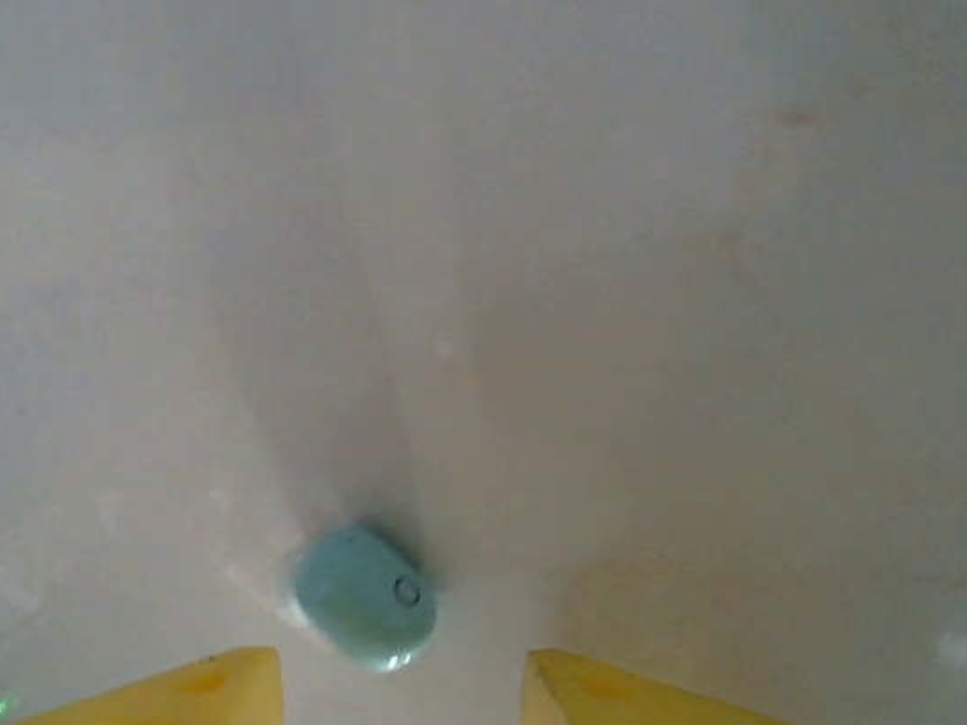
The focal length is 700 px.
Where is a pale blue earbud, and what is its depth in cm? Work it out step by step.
Position in the image: (364, 597)
Edge pixels: (313, 545), (418, 650)
Span in pixels = √((418 - 313)² + (650 - 545)²) = 148 px
True span ≈ 2.1 cm
Distance = focal length · true span / span in pixels = 700 · 2.1 / 148 = 9.9 cm
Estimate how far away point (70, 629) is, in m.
0.177
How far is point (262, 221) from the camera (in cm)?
8.8
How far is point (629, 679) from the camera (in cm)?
7.9
